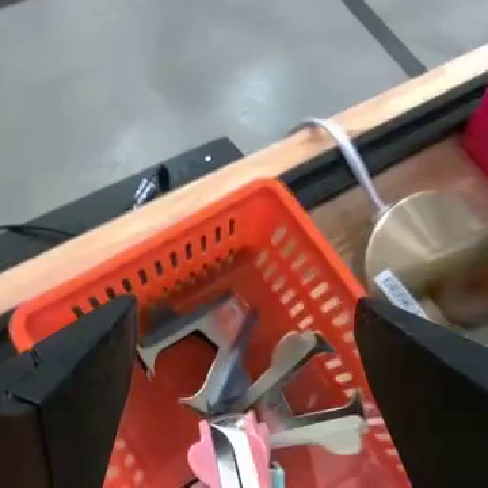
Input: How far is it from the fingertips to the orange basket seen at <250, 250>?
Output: It's 3.9 inches.
